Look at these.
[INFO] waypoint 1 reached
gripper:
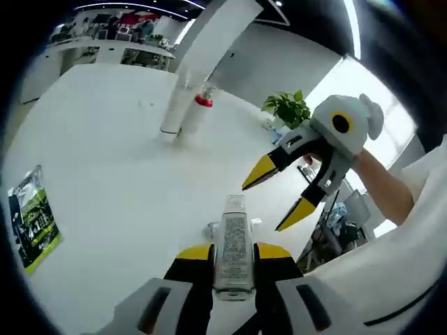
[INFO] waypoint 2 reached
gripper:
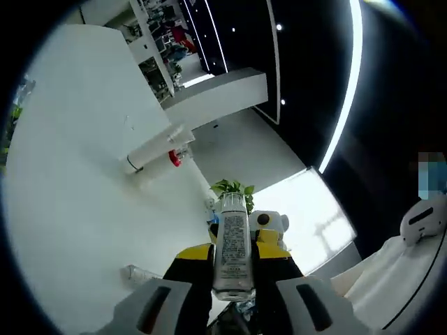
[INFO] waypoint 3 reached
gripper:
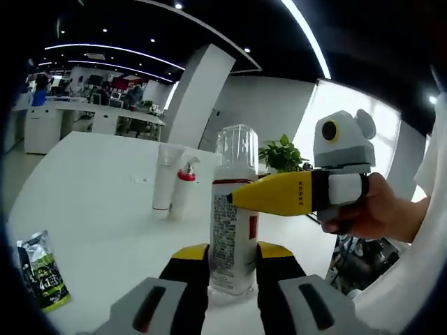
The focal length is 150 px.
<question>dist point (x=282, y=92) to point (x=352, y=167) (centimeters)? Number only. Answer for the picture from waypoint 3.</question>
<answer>296.6</answer>
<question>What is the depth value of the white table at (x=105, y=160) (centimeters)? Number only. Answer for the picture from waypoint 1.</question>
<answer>19.2</answer>
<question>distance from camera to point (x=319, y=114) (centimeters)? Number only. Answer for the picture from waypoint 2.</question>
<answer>202.7</answer>
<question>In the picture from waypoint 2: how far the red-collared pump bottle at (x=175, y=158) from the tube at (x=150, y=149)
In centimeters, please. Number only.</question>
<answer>6.4</answer>
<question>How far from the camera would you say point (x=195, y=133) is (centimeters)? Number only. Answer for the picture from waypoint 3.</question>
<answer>275.6</answer>
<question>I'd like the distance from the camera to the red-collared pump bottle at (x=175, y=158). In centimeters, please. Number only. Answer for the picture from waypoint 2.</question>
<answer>31.4</answer>
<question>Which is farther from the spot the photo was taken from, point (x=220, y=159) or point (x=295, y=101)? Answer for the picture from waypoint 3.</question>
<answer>point (x=295, y=101)</answer>
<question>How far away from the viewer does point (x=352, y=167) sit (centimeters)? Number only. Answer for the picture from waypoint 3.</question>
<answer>10.8</answer>
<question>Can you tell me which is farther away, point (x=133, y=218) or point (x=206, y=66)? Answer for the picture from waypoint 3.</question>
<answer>point (x=206, y=66)</answer>
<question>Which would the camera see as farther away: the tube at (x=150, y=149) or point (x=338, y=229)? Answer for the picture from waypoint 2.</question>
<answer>point (x=338, y=229)</answer>
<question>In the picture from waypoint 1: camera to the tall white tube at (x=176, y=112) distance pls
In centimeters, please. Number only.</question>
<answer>25.6</answer>
